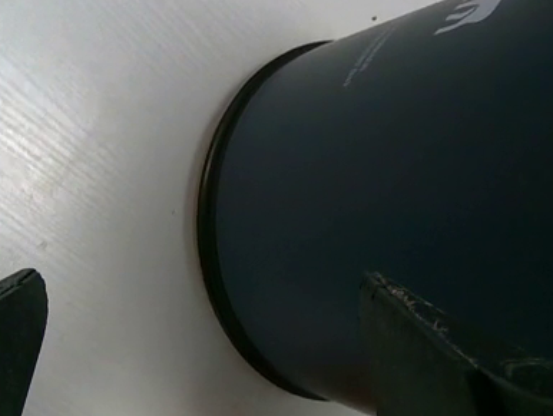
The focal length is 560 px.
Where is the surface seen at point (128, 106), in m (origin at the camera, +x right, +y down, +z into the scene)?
(-0.080, -0.055, 0.299)

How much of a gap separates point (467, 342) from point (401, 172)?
115 millimetres

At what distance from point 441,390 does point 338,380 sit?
0.178 m

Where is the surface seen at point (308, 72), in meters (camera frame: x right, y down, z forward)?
(0.016, -0.069, 0.290)

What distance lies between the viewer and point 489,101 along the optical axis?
18.5 centimetres

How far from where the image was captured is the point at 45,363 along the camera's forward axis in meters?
0.271

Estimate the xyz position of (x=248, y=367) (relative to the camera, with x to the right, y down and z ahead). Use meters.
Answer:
(-0.017, 0.098, 0.343)

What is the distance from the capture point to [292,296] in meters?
0.259

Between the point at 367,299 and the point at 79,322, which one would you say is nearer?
the point at 367,299

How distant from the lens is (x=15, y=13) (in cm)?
26.6

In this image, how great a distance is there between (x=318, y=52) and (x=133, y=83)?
0.335 feet

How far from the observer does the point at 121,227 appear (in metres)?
0.296

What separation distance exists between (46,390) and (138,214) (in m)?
0.102

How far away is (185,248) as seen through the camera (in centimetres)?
31.8

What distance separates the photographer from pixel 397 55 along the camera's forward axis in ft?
0.766

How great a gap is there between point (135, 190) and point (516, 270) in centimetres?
19.9

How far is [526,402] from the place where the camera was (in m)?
0.070

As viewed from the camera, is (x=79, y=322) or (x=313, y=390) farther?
(x=313, y=390)

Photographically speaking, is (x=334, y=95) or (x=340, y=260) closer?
(x=340, y=260)

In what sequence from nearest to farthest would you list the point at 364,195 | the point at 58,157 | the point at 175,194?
the point at 364,195
the point at 58,157
the point at 175,194

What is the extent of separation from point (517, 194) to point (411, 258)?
1.69 inches

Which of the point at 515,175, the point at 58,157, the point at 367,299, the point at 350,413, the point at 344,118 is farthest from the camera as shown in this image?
the point at 350,413

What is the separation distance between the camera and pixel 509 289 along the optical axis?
170 mm
